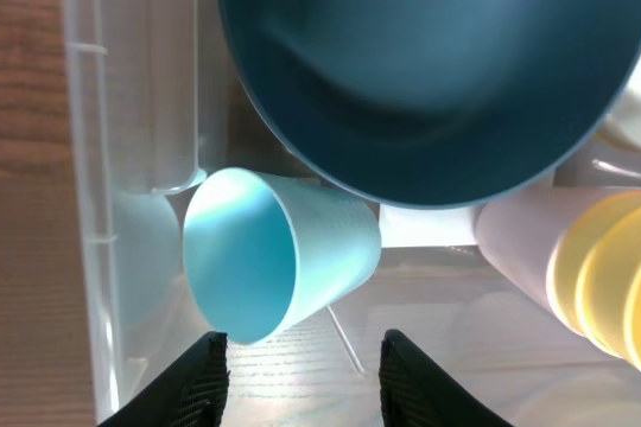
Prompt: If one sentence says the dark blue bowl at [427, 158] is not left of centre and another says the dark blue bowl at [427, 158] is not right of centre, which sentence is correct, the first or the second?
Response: the first

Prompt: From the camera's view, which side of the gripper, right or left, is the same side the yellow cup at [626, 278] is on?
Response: right

